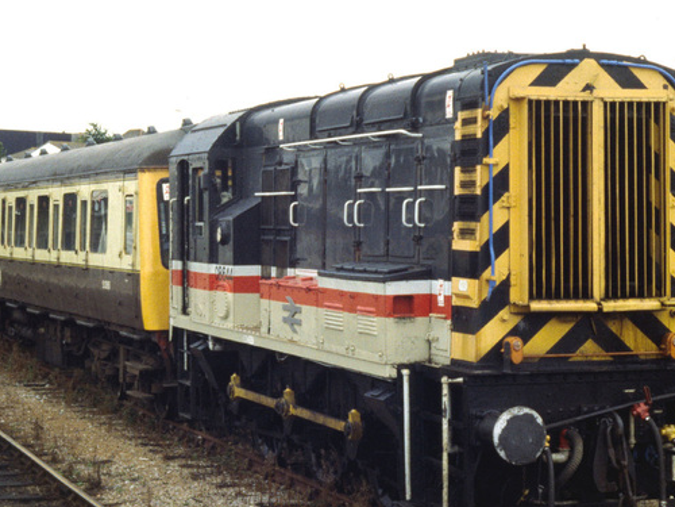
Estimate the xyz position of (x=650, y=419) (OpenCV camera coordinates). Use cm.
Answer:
(222, 118, 772)

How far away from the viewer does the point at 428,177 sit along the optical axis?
28.3ft

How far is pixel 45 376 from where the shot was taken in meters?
18.3

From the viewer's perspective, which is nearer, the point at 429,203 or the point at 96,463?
the point at 429,203

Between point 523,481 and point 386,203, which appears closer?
point 523,481

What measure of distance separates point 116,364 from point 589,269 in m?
8.96

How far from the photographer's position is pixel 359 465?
9.46 meters

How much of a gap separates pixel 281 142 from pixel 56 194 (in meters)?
7.42

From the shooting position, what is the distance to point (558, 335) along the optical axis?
8.01 m

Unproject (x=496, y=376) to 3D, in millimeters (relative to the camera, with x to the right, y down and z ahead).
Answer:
(1121, 869, 7660)

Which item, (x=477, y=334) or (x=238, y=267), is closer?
(x=477, y=334)

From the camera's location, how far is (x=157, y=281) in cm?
1346

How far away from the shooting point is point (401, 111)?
896 centimetres

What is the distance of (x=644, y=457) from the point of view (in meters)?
8.19

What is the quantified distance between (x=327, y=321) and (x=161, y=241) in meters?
4.95

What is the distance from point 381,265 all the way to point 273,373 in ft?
8.43

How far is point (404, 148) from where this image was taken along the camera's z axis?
9.00m

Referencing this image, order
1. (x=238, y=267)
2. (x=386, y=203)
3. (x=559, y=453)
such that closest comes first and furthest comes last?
1. (x=559, y=453)
2. (x=386, y=203)
3. (x=238, y=267)

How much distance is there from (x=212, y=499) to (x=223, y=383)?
2085mm

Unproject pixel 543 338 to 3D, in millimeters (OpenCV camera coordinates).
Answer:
(1514, 626, 7975)

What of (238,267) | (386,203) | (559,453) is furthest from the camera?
(238,267)

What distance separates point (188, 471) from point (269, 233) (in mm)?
2676

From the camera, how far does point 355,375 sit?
9187mm
